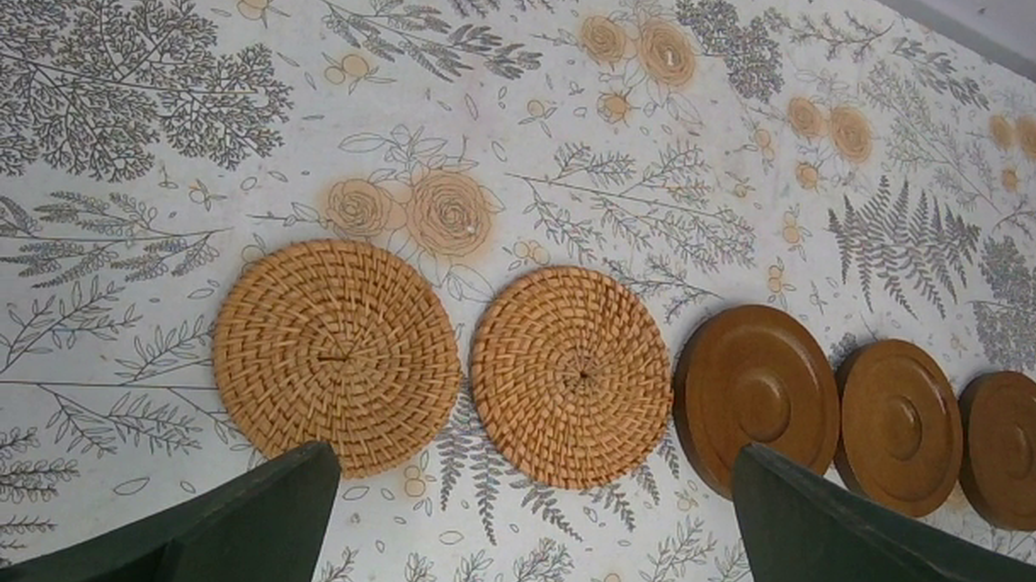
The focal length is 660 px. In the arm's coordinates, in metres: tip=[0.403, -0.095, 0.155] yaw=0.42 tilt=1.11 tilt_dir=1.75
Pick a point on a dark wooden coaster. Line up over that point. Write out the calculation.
Dark wooden coaster: at (1014, 475)
Where the gripper would land: (387, 475)
Error right in the picture ≈ 0.420 m
Error up in the picture ≈ 0.005 m
Picture right, in the arm's axes = (cos(yaw), sin(yaw)) = (cos(0.42), sin(0.42)) = (0.913, 0.408)
Picture up, in the arm's axes = (-sin(yaw), cos(yaw)) = (-0.408, 0.913)
Move = error right * picture right + error up * picture up = 0.420 * (0.913, 0.408) + 0.005 * (-0.408, 0.913) = (0.381, 0.176) m
Target = tip + move = (0.403, -0.095) + (0.381, 0.176) = (0.784, 0.081) m
Length of the move = sqrt(0.381^2 + 0.176^2) = 0.420 m
Lined up before moving (within 0.02 m)? 0.420 >= 0.02, so no
